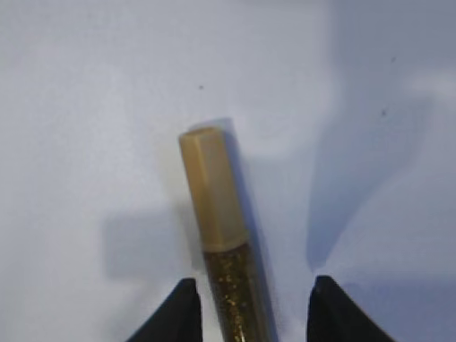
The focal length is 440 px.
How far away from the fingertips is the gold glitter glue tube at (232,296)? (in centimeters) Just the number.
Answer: 0.7
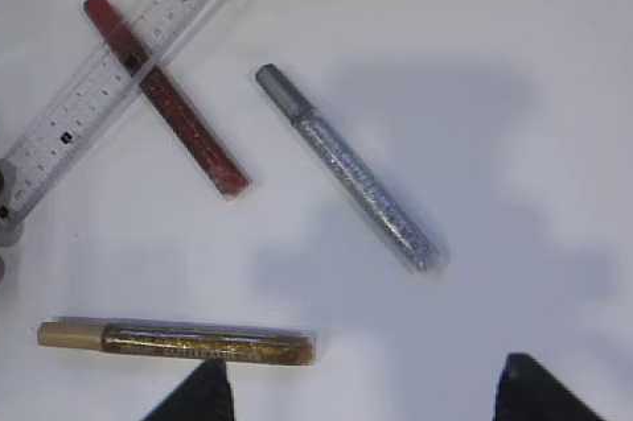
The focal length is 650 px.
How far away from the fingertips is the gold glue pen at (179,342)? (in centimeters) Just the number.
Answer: 19.9
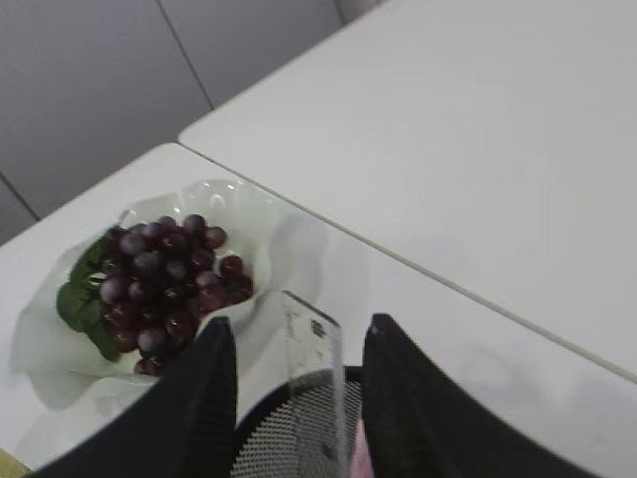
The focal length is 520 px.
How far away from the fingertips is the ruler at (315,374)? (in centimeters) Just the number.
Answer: 5.1
